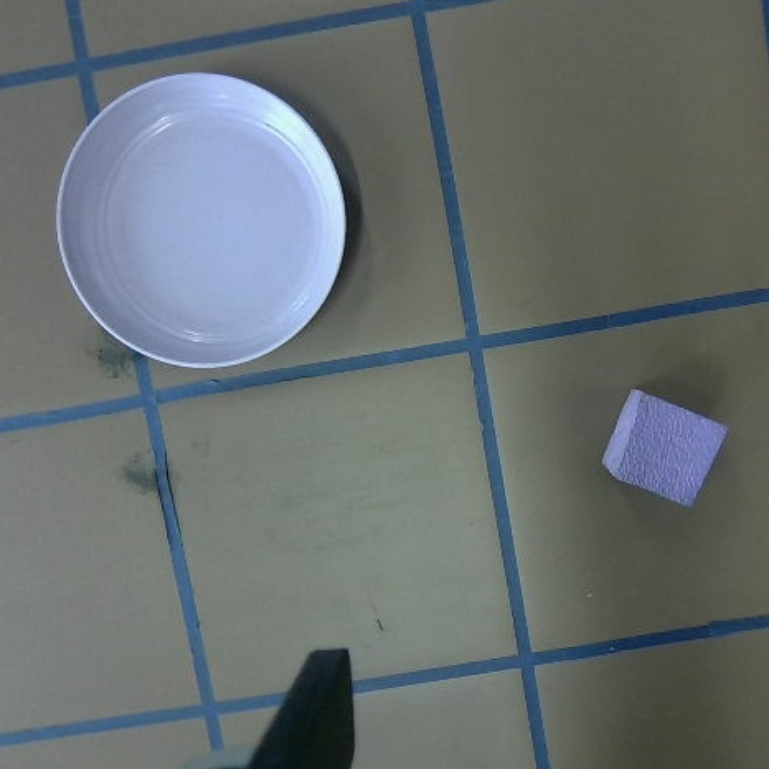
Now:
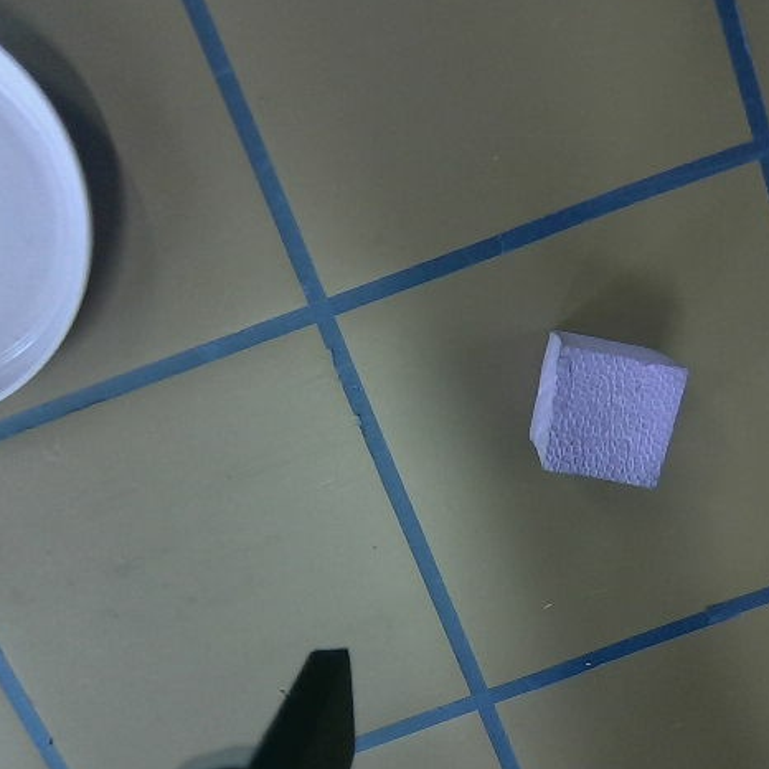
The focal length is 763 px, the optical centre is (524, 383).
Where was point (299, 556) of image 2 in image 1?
[416, 518]
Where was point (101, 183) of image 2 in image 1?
[347, 230]
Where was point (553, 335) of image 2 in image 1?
[634, 391]
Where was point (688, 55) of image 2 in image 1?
[761, 218]
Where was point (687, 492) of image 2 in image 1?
[709, 528]
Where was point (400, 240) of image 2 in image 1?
[539, 305]
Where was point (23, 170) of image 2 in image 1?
[299, 212]
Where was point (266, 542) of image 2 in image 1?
[395, 502]
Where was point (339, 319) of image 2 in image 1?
[484, 352]
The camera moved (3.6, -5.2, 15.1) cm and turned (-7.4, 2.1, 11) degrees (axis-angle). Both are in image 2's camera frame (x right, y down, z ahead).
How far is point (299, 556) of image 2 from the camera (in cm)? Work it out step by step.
Match in image 1: (416, 518)
Lens distortion: small
Without the rotation = (416, 518) rotated by (7.4, -2.1, -11) degrees = (408, 440)
Shift in y = 440 - 556 = -116 px
Pixels from centre = 440 - 383 = 57 px
Depth = (focal length * move down - pixels from centre * move ahead) / shift = (763 * (-5.2) - 57 * 15.1) / (-116) = (-3967.6 - 860.7) / (-116) = -4828.3 / (-116) = 41.6 cm
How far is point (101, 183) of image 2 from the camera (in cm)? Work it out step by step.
Match in image 1: (347, 230)
Lens distortion: small
Without the rotation = (347, 230) rotated by (7.4, -2.1, -11) degrees = (274, 164)
Shift in x = 274 - 101 = 173 px
Pixels from centre = 274 - 524 = -250 px
Depth = (focal length * move right - pixels from centre * move ahead) / shift = (763 * 3.6 - (-250) * 15.1) / 173 = (2746.8 - (-3775)) / 173 = 6521.8 / 173 = 37.7 cm
